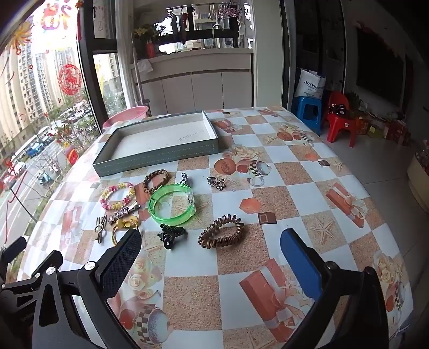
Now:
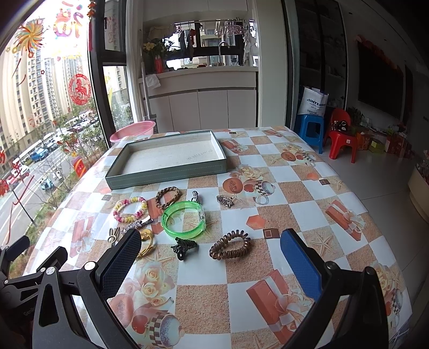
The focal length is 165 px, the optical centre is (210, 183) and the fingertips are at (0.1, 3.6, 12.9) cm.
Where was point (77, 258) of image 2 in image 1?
[66, 250]
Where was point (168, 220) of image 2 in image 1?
[156, 205]
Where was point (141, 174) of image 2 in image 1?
[129, 158]
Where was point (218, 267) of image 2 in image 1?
[208, 256]
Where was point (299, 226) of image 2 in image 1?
[298, 210]
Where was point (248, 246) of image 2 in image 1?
[241, 232]
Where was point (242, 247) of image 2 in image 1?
[234, 233]
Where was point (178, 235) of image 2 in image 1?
[165, 222]
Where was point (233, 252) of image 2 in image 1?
[224, 240]
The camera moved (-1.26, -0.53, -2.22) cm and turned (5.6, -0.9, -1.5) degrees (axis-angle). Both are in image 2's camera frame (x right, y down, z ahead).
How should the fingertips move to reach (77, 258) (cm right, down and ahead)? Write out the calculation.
In image 1: (66, 250)
Lens distortion: too large to triangulate
Estimated depth ≈ 19.6 cm
Right of the camera ≈ -23.3 cm
Down from the camera ≈ 13.1 cm
From the fingertips = (right, down, depth) - fingertips = (-23.3, 13.1, 19.6) - (0.1, 3.6, 12.9) = (-23.4, 9.5, 6.7) cm
Between the fingers? no
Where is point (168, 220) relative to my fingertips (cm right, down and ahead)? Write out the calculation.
In image 1: (156, 205)
Lens distortion: too large to triangulate
Estimated depth ≈ 27.3 cm
Right of the camera ≈ -7.1 cm
Down from the camera ≈ 6.4 cm
From the fingertips = (right, down, depth) - fingertips = (-7.1, 6.4, 27.3) - (0.1, 3.6, 12.9) = (-7.2, 2.8, 14.4) cm
Between the fingers? no
